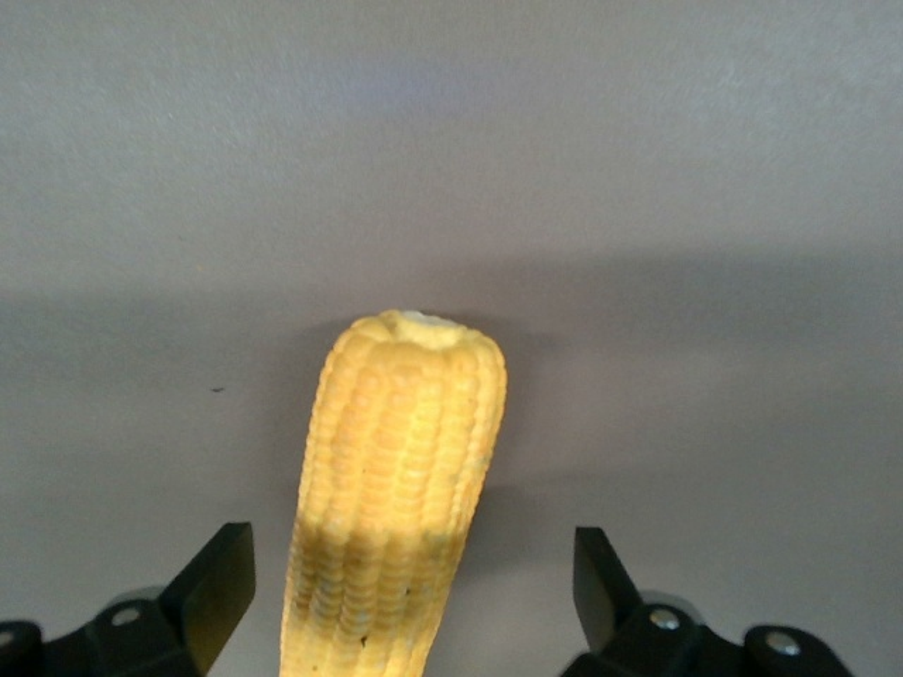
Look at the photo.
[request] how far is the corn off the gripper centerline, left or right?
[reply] Maybe 2 mm left.
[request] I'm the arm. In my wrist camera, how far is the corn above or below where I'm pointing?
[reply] Moving 36 mm up aligns it.
